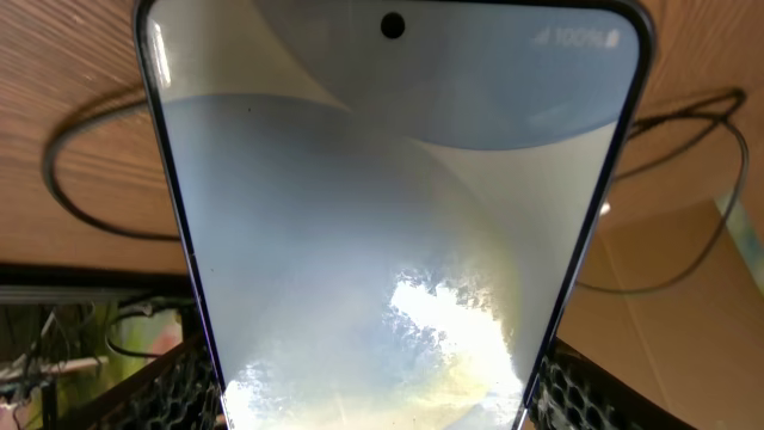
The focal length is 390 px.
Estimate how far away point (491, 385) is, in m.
0.088
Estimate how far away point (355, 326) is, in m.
0.083
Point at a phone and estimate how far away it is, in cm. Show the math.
Position in the image: (390, 133)
Edges: (177, 214), (597, 214)
Apparent span = 597 - 177 = 420 px
Actual span: about 7.5 cm
Distance from the camera = focal length * actual span / apparent span = 390 * 7.5 / 420 = 7.0 cm
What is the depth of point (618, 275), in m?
0.810
